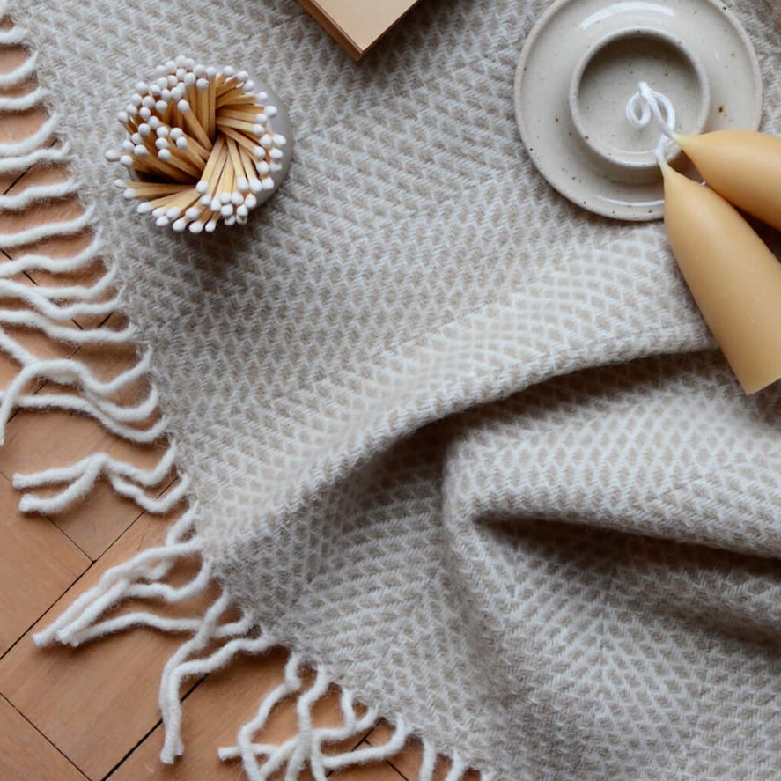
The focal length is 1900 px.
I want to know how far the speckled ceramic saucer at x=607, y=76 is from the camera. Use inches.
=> Approximately 32.8 in.
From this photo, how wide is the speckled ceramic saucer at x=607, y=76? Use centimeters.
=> Approximately 10.8 cm.
